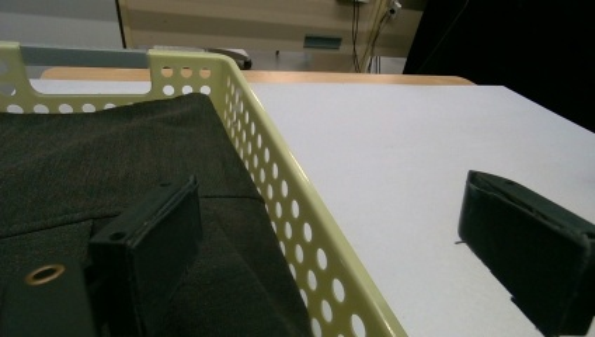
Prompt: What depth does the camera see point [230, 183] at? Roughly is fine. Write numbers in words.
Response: Eighteen centimetres

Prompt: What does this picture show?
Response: A robot gripper's two dark fingers are held over a light green plastic basket with dark fabric in it, on a white-topped table.

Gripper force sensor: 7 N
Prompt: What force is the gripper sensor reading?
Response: It reads 7 N.

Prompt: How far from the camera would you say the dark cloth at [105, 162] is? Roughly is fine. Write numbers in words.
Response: Sixteen centimetres

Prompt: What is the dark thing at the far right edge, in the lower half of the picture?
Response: It is one of the gripper's fingers.

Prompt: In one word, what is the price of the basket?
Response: Unknown

